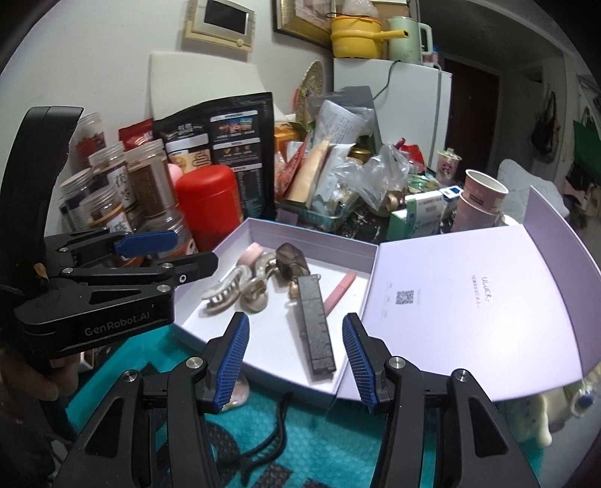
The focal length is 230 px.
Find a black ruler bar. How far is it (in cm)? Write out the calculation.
Location: (316, 323)
Opposite edges: (304, 327), (327, 322)
Size in pixels = √((327 - 304)² + (327 - 322)²) = 24 px
True size ≈ 2.5 cm
Distance from the camera = focal length · true size / size in pixels = 230 · 2.5 / 24 = 24.0 cm
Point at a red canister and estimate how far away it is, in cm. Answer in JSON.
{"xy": [210, 205], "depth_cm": 31.7}
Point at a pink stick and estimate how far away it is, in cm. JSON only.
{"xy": [340, 287], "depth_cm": 31.8}
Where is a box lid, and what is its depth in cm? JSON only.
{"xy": [470, 300], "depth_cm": 16.8}
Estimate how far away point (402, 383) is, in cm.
6.3
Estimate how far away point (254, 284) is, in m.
0.30
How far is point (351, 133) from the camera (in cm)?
47.5
